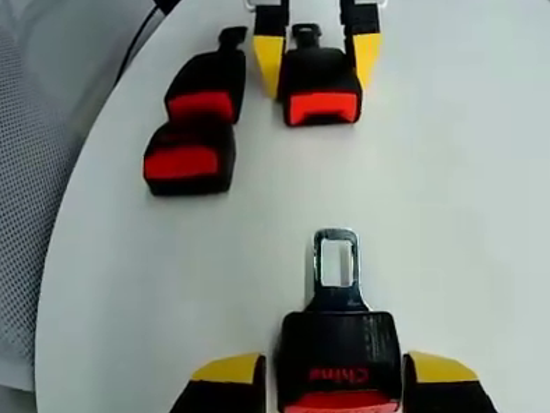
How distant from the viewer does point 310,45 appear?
0.233 m

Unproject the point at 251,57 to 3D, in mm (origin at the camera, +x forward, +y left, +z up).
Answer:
(251, 26, 138)

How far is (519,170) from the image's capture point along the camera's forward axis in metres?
0.175

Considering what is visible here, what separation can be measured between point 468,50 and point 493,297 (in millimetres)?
290

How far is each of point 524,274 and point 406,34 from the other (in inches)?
10.94

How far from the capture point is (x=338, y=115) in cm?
18.1

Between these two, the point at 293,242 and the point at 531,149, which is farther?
the point at 531,149

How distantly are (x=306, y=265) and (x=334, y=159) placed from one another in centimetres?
7.3

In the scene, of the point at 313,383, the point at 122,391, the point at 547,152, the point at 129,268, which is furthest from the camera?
the point at 547,152

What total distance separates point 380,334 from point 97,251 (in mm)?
168

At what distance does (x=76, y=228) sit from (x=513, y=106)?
396 millimetres

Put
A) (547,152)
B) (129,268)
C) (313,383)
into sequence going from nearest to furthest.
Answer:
(313,383)
(129,268)
(547,152)

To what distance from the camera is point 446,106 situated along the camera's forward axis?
0.211 metres

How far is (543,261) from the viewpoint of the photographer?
0.446 ft

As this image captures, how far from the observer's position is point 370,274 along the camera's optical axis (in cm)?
14.4

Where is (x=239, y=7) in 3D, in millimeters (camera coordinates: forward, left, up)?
(330, 58, 266)

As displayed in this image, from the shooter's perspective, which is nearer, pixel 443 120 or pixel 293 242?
pixel 293 242

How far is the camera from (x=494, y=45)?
0.271 m

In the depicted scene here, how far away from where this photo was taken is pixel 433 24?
11.23 inches

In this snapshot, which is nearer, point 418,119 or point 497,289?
point 497,289

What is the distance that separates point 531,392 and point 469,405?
0.373 feet

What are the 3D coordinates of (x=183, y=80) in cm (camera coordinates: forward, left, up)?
(18.6, 6.6, 8.8)

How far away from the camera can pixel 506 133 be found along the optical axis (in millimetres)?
196
